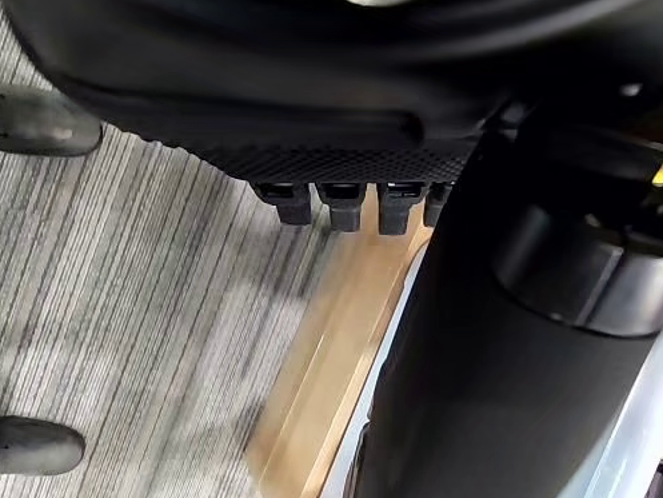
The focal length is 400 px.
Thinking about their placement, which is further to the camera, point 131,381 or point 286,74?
point 131,381

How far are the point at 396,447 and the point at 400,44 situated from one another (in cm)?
6.1

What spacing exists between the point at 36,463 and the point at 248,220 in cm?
38.5

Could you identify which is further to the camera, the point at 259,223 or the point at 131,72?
the point at 259,223

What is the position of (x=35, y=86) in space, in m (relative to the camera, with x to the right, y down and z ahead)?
(-0.323, -0.178, 0.487)

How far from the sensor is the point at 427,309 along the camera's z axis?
60mm

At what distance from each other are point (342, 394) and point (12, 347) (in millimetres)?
390

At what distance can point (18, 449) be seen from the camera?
0.50m

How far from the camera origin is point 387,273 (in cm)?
49.1

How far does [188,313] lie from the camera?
0.56 metres

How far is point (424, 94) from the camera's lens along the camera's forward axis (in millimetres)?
55

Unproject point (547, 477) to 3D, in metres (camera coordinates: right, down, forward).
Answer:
(0.034, 0.036, 0.060)

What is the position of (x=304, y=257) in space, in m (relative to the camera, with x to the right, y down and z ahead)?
(-0.037, 0.013, 0.594)

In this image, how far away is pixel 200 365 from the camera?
0.57 metres

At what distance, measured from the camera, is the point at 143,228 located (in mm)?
530

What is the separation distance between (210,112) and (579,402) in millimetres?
69

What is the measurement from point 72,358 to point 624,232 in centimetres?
61.5

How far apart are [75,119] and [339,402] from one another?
1.432ft

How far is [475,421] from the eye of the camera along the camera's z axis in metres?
0.06

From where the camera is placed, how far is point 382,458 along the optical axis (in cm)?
7.0

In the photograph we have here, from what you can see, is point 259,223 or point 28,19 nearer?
point 28,19
